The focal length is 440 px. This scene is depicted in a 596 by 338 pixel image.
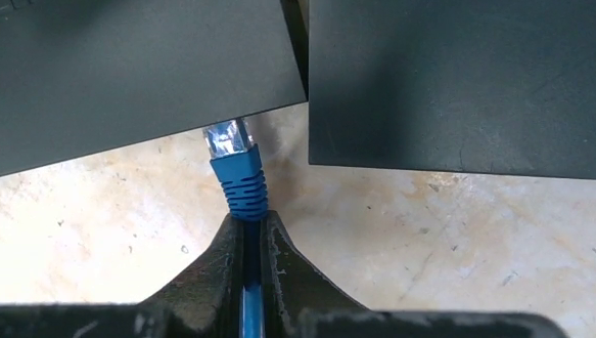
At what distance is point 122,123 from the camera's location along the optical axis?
0.121 m

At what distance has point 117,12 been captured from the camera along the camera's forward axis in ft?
0.362

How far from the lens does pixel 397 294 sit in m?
0.154

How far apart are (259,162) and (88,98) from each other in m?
0.052

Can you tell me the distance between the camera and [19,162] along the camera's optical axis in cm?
13.3

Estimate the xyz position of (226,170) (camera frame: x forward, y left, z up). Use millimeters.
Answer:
(128, 21, 0)

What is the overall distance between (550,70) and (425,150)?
31 millimetres

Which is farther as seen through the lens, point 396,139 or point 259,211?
point 259,211

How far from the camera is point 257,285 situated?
111 mm

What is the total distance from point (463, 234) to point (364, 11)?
0.078 m

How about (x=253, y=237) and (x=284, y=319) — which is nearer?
(x=284, y=319)

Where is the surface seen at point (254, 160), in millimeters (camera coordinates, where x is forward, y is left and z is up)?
(128, 13, 3)

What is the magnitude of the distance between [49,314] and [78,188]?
0.472 ft

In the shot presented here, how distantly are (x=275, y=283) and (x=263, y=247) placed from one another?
2.3 cm

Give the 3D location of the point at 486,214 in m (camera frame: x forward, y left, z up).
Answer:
(0.139, -0.057, -0.014)

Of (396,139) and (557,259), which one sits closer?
(396,139)

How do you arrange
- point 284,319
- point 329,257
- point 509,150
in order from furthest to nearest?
point 329,257, point 509,150, point 284,319

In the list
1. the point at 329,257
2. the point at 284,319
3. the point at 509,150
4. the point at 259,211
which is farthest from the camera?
the point at 329,257

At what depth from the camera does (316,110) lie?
0.111 metres

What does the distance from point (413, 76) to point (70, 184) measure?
0.130 m

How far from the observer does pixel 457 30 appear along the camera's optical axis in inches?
3.91

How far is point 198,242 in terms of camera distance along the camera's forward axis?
0.160 metres

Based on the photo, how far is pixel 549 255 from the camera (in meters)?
0.140
